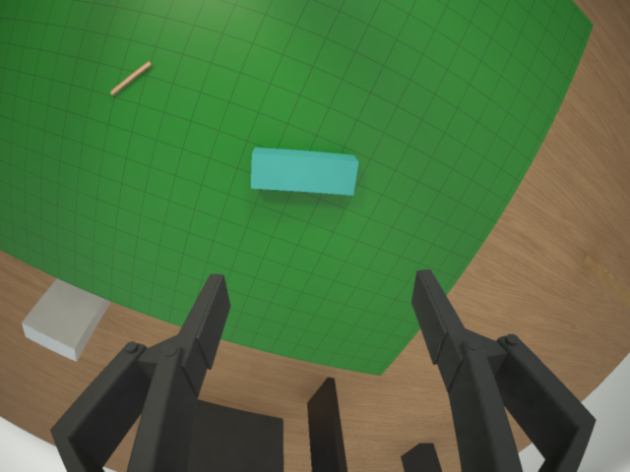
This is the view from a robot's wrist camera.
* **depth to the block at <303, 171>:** 35.7 cm
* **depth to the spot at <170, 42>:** 29.7 cm
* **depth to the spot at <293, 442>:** 223.3 cm
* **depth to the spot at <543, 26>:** 29.8 cm
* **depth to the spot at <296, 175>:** 35.8 cm
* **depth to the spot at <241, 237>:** 42.4 cm
